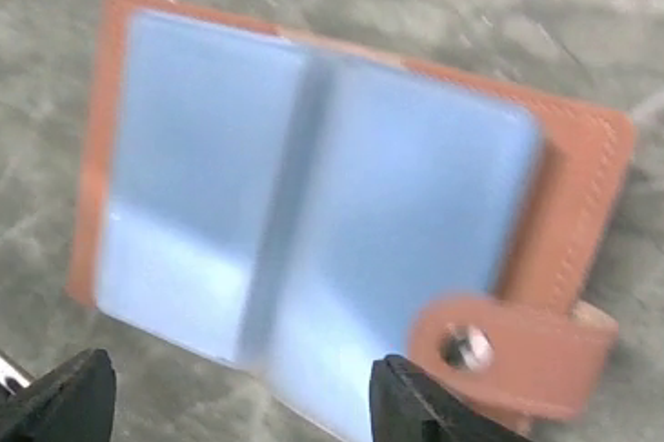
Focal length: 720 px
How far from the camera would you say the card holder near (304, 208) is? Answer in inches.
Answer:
7.6
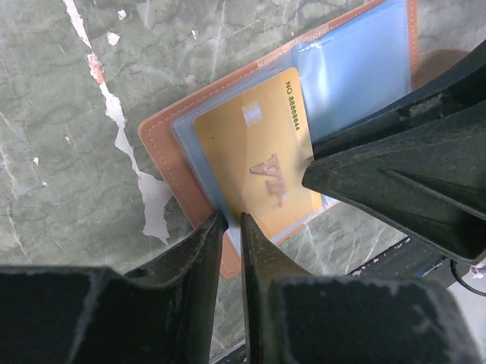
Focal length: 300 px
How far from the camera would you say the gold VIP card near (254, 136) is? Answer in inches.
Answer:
5.3
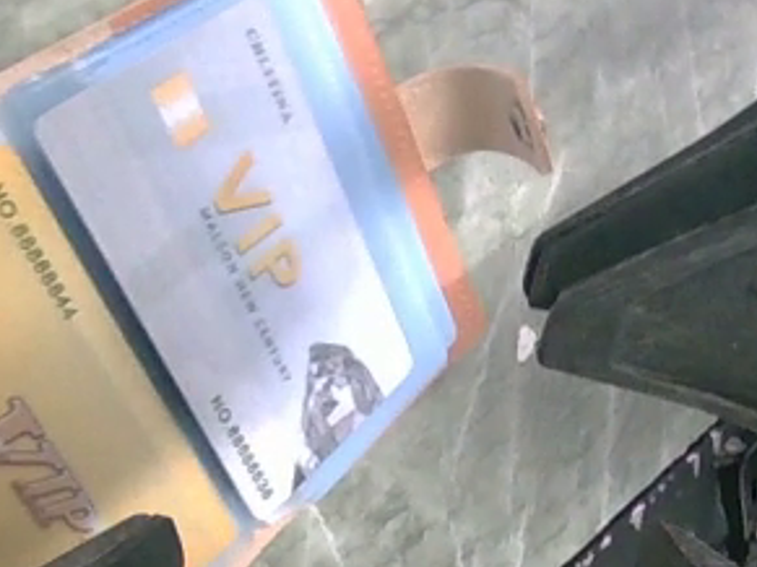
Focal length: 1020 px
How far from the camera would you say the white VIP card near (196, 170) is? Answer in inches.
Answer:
7.2
